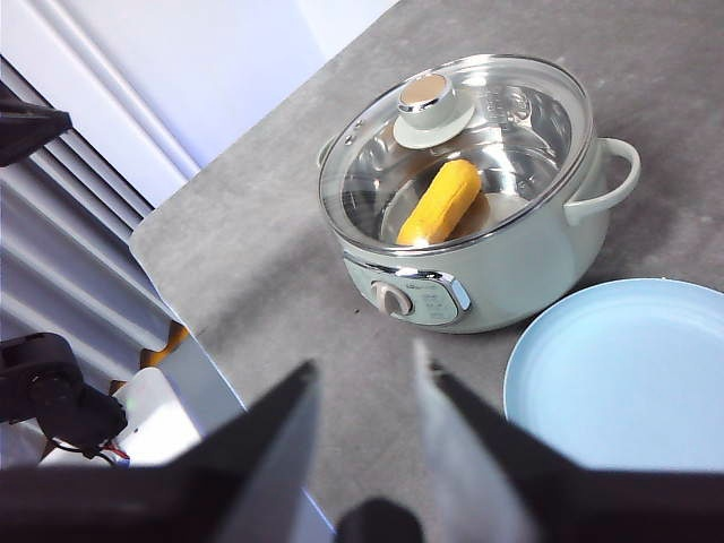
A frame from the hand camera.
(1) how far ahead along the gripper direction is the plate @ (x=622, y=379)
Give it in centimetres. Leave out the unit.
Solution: 21.7
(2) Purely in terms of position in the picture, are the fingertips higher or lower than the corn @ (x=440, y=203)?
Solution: lower
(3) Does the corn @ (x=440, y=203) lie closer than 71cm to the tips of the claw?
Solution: yes
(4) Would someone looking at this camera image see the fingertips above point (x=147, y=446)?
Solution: yes
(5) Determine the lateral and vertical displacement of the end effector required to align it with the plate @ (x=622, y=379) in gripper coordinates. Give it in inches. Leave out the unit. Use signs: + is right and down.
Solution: +7.5, +5.7
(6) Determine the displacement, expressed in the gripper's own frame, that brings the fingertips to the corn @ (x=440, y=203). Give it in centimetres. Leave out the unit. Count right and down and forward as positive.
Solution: +6.5, +4.1, +34.7
